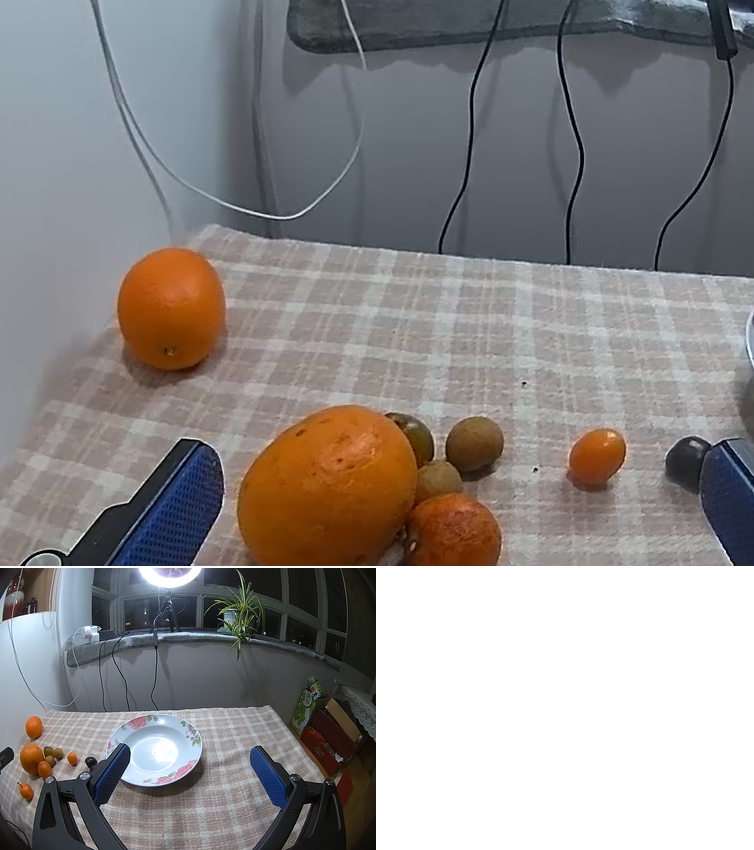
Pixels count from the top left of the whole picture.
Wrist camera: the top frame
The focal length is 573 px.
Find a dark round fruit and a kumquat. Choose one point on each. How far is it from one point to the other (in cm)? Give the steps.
Dark round fruit: pixel (688, 462), depth ~ 25.1 cm
Kumquat: pixel (594, 457), depth ~ 24.7 cm
Gap in the image plane ~ 4.8 cm
Depth gap = 25.1 - 24.7 = 0.4 cm
Total distance = sqrt(gap in the image plane**2 + depth gap**2) = sqrt(4.8**2 + 0.4**2) = 4.8 cm
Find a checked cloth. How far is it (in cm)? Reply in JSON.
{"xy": [567, 328], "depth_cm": 35.8}
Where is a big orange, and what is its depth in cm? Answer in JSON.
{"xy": [326, 496], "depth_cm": 17.2}
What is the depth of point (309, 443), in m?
0.18
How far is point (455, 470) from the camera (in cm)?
24.3
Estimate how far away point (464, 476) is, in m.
0.26
